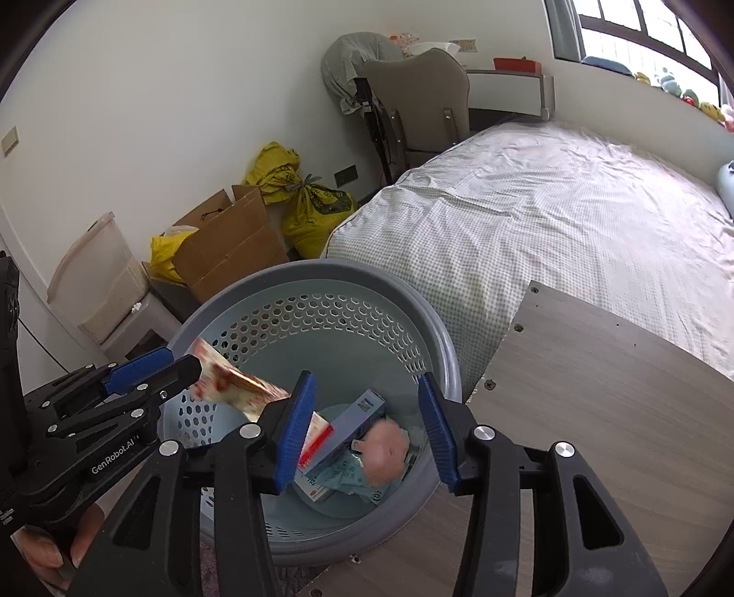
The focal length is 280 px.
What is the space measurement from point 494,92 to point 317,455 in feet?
4.584

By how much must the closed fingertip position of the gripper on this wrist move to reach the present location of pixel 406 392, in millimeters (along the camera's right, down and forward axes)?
(41, 56, 165)

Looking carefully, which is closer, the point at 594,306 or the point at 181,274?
the point at 594,306

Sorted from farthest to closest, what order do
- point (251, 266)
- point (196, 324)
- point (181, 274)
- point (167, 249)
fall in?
point (251, 266)
point (181, 274)
point (167, 249)
point (196, 324)

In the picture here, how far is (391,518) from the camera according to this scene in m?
0.115

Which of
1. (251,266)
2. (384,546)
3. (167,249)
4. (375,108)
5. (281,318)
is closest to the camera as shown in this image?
(384,546)

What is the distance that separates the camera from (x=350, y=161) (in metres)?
1.469

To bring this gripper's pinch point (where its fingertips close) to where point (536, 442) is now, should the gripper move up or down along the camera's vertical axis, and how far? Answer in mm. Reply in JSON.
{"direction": "down", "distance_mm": 49}

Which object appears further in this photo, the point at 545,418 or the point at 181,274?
the point at 181,274

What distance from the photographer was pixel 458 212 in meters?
0.498

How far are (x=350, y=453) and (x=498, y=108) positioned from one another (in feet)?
4.497

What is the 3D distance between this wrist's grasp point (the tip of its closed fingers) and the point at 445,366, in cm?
6.5

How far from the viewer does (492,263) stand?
1.251 feet

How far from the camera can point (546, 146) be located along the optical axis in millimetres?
712

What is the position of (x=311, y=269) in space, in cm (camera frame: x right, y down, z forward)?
(-5.5, -3.8, 27.3)

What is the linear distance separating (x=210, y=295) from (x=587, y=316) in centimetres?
99.8

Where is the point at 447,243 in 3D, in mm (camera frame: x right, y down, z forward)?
(128, -103, 434)

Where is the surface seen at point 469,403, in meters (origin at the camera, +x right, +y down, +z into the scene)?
(0.068, 0.064, 0.172)

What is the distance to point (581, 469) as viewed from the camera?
5.2cm

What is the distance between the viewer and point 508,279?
14.17 inches

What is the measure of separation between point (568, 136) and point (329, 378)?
1.286m

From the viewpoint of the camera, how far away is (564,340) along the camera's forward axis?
7.13 inches

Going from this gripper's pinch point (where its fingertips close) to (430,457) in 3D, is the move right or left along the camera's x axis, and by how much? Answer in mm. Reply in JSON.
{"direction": "right", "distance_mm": 33}

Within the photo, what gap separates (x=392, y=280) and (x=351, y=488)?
0.271m

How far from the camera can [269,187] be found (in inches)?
42.41

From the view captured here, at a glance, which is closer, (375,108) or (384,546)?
(384,546)

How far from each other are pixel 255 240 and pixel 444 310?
79.0 centimetres
